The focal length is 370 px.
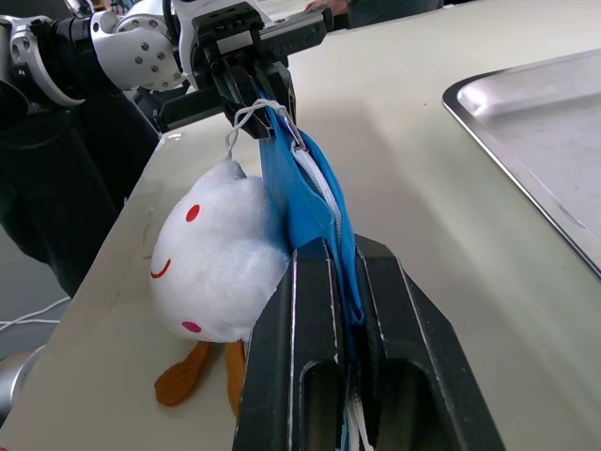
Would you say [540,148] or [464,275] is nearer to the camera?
[464,275]

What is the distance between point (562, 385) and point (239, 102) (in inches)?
6.75

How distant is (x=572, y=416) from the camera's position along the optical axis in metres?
0.115

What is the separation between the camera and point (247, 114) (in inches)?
6.66

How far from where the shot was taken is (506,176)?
0.212m

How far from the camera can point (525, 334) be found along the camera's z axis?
14.0 cm

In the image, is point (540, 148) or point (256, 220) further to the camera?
point (540, 148)

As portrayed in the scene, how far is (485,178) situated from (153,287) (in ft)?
0.641

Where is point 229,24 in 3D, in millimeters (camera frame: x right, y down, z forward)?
(-37, -106, 197)

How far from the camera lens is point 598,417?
0.114m

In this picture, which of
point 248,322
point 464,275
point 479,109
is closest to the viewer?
point 248,322

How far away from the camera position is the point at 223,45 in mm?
194

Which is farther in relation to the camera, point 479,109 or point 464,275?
point 479,109

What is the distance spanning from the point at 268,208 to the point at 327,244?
70 millimetres

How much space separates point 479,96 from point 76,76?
0.311 meters

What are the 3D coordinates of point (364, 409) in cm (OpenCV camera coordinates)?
(1.2, 3.4, 6.5)

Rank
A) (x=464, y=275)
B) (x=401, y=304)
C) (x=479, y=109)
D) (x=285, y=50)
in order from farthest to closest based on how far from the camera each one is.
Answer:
(x=479, y=109)
(x=285, y=50)
(x=464, y=275)
(x=401, y=304)

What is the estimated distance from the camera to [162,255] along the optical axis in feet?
0.486

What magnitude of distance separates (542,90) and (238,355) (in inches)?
11.56

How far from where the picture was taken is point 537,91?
28.1cm

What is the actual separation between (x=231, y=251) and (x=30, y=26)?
0.243 metres

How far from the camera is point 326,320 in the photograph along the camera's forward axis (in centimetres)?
6.3

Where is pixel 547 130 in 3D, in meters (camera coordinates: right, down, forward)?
(0.172, -0.063, 0.250)
